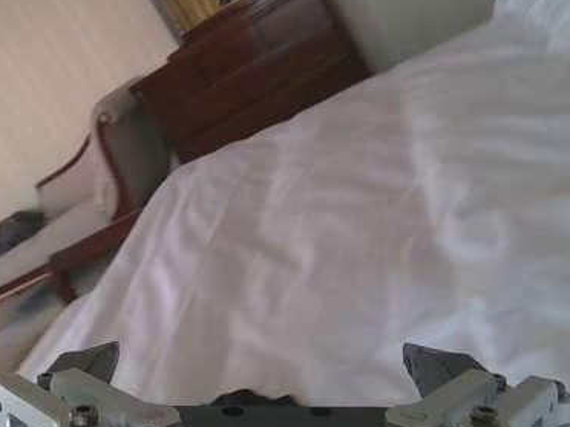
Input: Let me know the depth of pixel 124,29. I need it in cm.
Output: That's 356.6 centimetres.
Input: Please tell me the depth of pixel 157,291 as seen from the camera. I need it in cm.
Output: I'd say 102.1 centimetres.
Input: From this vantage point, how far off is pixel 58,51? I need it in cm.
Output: Looks like 366.0 centimetres.
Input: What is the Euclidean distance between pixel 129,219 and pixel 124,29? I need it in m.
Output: I get 2.093 metres.
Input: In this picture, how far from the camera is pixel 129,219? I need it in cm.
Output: It's roughly 187.4 centimetres from the lens.
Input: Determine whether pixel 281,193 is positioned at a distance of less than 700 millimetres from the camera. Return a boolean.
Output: false
